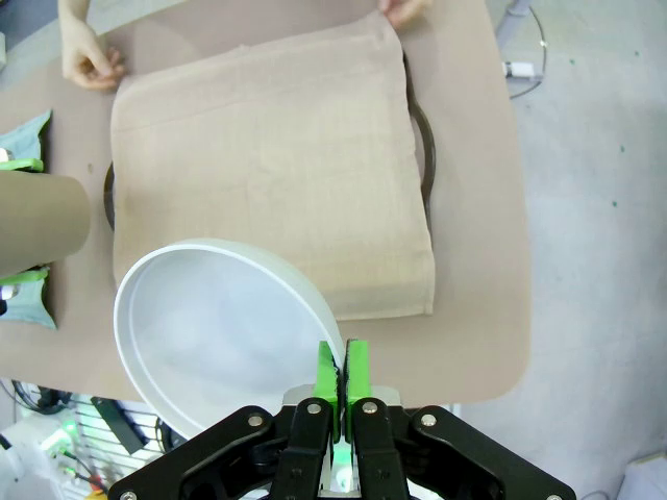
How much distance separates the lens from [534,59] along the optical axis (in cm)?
106.9

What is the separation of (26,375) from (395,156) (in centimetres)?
86.4

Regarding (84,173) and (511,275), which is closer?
(511,275)

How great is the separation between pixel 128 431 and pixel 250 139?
23.16 inches

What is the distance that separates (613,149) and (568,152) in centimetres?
20.2

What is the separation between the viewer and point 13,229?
0.595ft

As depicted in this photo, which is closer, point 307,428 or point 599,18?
point 307,428

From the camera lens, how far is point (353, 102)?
0.418 m

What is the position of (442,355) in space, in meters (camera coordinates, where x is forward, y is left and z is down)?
(0.421, -0.137, 0.110)

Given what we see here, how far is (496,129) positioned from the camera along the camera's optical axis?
39.0cm

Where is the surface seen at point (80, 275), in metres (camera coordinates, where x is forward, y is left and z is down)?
(0.552, 0.413, 0.023)

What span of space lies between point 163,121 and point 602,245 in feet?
4.458

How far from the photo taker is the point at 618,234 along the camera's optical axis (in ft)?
3.500

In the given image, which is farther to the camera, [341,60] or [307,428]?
[341,60]

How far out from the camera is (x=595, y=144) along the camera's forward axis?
41.58 inches

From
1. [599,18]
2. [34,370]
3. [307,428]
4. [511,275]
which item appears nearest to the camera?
[307,428]

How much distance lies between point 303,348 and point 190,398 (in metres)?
0.076

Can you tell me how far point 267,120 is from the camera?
0.447 metres

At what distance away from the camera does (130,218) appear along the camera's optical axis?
512 millimetres

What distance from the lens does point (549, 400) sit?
1.164 m

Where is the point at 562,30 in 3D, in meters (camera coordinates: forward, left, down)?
(1.024, -0.886, -0.863)

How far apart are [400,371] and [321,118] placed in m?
0.315

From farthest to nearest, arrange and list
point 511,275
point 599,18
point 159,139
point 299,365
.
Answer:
point 599,18, point 159,139, point 511,275, point 299,365
